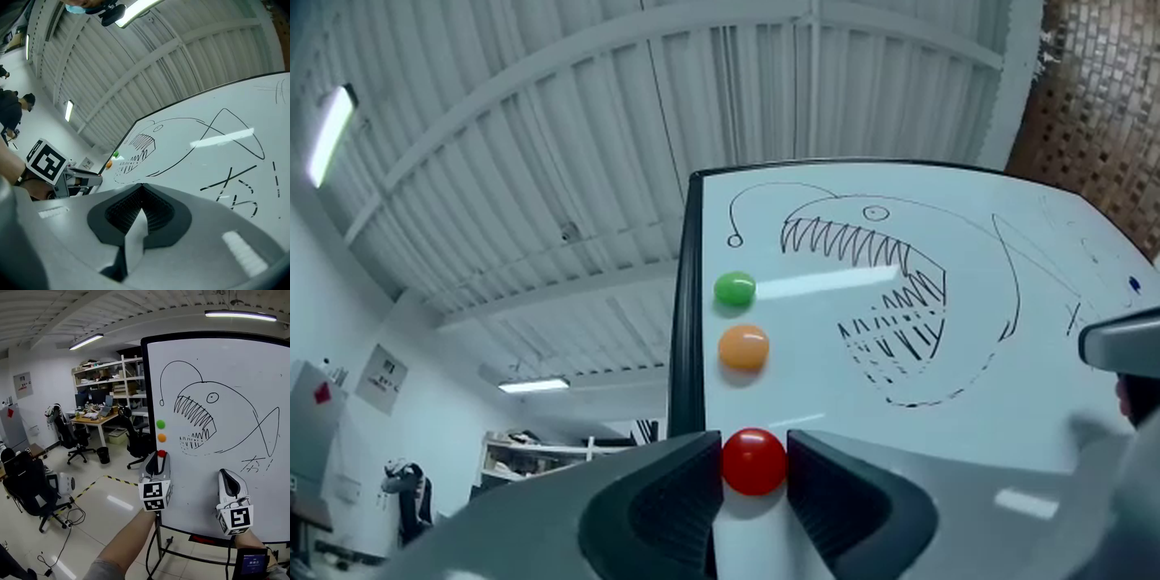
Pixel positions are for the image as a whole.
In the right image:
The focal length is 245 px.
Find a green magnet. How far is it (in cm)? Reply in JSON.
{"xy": [733, 290], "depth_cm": 16.8}
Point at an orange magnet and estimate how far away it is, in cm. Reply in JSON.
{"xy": [745, 349], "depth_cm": 13.7}
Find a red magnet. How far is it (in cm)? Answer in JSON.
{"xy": [755, 460], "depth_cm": 9.9}
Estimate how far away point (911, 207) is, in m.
0.244
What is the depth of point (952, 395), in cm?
11.2
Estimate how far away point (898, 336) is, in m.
0.141
